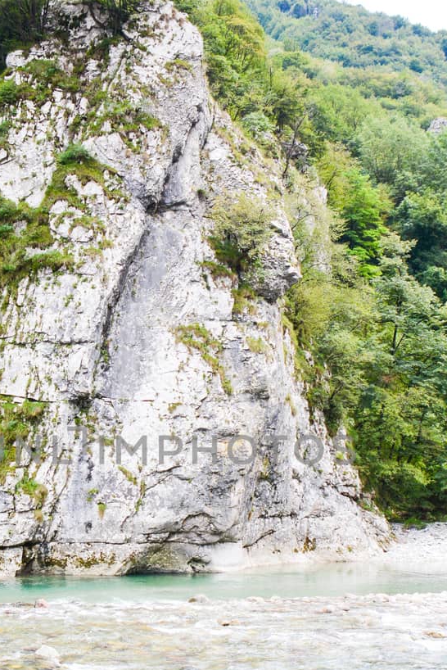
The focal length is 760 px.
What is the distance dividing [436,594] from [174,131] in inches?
910

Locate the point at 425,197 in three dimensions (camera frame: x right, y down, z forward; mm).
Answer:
(14723, -9808, 59565)

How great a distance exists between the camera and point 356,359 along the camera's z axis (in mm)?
40220

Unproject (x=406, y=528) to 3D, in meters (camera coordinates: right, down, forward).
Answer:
(9.82, 10.43, 40.74)

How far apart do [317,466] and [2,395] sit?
1533 cm

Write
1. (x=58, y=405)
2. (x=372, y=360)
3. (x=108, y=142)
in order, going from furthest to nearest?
(x=372, y=360) → (x=108, y=142) → (x=58, y=405)

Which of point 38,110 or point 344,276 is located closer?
point 38,110

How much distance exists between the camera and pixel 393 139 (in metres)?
67.7

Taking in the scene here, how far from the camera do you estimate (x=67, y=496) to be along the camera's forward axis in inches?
1073

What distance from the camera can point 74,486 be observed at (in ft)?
90.1

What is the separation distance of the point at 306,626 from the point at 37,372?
17.4m

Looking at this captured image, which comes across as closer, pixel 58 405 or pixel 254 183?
pixel 58 405

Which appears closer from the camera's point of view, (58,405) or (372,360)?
(58,405)

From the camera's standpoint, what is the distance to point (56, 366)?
29203 mm

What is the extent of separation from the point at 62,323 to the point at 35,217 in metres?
5.41

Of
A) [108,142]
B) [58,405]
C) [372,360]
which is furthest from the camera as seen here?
[372,360]

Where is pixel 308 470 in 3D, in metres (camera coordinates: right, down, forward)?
(3.91, 6.29, 35.09)

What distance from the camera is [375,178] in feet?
217

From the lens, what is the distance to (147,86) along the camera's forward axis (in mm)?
35802

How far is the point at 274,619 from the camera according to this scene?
51.5 ft

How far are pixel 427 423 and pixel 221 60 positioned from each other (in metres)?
23.9

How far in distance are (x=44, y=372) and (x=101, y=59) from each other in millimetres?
16278

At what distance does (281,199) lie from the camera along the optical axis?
3942cm
